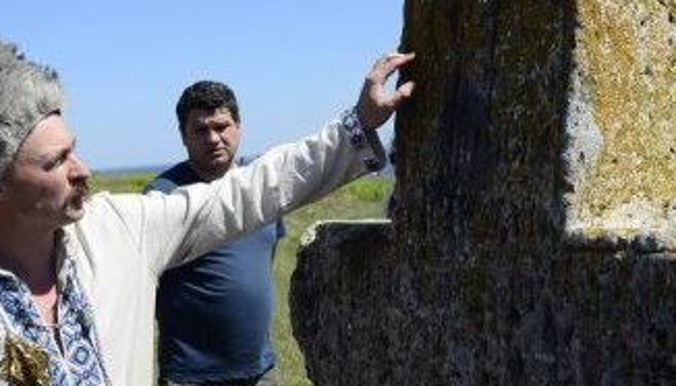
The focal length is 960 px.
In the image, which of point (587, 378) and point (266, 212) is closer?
point (587, 378)

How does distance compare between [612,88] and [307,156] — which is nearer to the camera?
[612,88]

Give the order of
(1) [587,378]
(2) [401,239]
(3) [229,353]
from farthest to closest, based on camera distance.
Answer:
(3) [229,353] → (2) [401,239] → (1) [587,378]

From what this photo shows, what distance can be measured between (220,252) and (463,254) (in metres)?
2.15

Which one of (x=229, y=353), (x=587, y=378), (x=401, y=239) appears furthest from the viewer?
(x=229, y=353)

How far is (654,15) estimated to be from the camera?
1.93 m

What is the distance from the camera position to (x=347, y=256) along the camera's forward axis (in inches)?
90.6

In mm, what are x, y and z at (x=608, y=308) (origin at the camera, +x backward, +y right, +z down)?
(-1754, 496, 211)

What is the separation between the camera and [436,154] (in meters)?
2.09

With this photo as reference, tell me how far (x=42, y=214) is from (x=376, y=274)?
76 cm

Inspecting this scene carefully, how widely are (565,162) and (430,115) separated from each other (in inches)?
14.8

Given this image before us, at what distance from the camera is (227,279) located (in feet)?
13.2

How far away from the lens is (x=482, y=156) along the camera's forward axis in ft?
6.54

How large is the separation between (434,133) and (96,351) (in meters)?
0.88

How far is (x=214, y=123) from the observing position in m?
4.13

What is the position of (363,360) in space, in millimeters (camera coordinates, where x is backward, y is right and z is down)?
(-2260, 62, 396)

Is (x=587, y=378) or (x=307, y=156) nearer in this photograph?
(x=587, y=378)

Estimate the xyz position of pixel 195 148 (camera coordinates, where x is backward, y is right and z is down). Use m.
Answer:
(-4.15, -0.61, -0.19)

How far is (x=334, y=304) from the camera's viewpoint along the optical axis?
2.33 meters

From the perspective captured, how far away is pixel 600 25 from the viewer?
72.3 inches

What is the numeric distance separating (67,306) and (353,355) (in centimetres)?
67

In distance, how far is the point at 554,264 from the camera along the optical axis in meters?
1.85

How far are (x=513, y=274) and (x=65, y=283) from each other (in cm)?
96
